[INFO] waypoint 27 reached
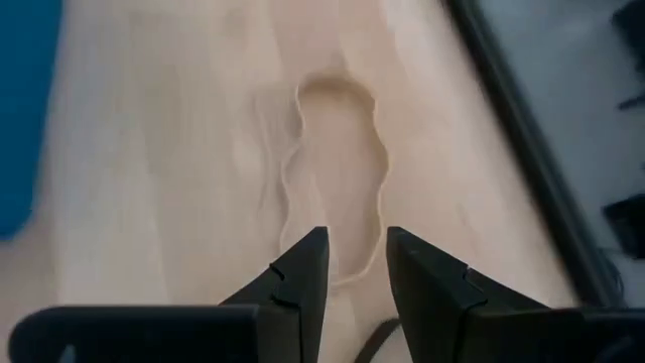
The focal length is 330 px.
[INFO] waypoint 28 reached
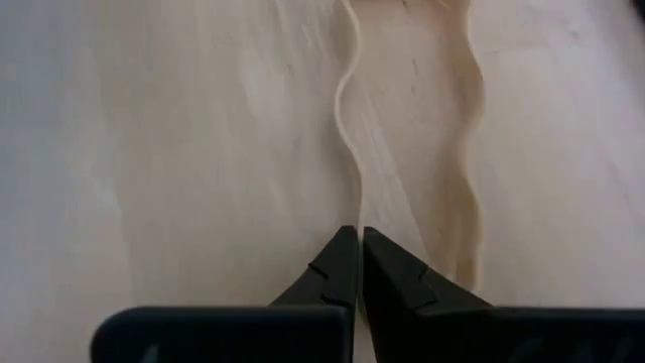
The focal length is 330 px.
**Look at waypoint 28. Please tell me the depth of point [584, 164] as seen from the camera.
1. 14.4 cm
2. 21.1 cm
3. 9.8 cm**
1.

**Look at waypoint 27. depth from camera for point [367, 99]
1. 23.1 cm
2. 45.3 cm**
1.

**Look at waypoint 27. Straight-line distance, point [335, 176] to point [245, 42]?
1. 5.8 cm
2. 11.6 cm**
2.

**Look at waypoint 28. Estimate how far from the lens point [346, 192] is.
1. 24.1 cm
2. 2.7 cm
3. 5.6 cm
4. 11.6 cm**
4.

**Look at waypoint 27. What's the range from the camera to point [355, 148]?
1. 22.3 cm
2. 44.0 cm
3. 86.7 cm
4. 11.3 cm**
1.

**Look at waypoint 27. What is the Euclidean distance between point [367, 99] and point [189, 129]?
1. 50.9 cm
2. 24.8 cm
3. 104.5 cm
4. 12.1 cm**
4.

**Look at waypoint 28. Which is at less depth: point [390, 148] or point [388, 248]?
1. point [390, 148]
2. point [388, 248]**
2.

